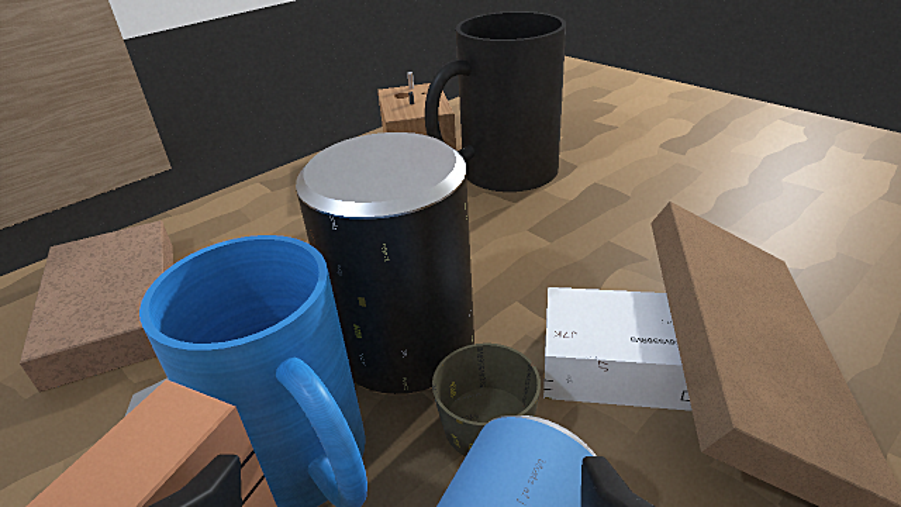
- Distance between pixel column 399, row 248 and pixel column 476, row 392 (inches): 3.6 inches
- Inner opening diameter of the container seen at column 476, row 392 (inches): 1.7 inches
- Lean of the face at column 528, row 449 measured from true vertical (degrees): 88 degrees
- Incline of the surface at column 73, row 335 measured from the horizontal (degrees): 0 degrees
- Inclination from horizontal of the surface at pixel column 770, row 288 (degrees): 29 degrees
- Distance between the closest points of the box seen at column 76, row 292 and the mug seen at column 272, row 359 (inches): 2.8 inches
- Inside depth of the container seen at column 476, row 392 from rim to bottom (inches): 1.0 inches
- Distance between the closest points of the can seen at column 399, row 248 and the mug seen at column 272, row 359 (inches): 0.4 inches
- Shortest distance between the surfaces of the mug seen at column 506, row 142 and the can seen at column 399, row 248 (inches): 4.8 inches
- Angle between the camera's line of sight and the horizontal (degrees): 35 degrees
